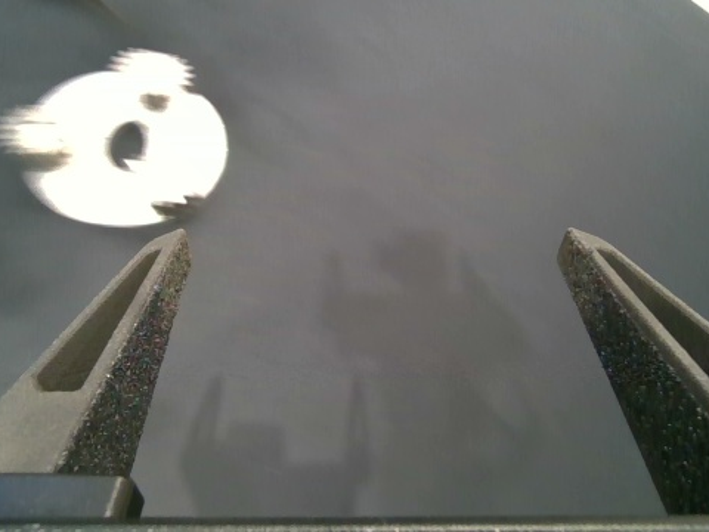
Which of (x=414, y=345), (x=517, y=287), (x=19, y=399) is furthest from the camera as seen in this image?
(x=517, y=287)

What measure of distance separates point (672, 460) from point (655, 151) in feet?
1.576

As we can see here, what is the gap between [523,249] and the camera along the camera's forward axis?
0.421m

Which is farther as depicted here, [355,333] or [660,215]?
[660,215]

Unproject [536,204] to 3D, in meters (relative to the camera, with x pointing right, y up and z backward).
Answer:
(0.162, 0.055, -0.436)

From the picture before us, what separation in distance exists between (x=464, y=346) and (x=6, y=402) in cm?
34.8

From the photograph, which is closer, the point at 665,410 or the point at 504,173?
the point at 665,410

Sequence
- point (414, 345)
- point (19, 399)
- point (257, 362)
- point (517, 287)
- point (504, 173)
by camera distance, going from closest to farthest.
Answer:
1. point (19, 399)
2. point (257, 362)
3. point (414, 345)
4. point (517, 287)
5. point (504, 173)

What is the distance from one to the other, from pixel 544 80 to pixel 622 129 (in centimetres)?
8.9

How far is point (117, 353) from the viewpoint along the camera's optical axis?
0.082 metres

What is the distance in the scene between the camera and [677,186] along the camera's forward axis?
470mm

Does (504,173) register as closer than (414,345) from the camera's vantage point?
No

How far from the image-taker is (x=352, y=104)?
0.431 meters

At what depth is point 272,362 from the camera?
1.172 feet

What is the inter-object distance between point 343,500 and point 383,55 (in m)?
0.384

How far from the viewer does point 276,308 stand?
36.9 centimetres

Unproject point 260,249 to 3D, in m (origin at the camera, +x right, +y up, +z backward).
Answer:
(-0.075, 0.013, -0.379)

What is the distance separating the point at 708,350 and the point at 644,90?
0.507 metres

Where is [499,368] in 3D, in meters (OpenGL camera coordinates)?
(0.115, -0.082, -0.388)

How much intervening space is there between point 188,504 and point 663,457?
316mm

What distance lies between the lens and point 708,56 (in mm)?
527

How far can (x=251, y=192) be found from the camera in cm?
39.1

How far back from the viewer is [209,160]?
391 mm
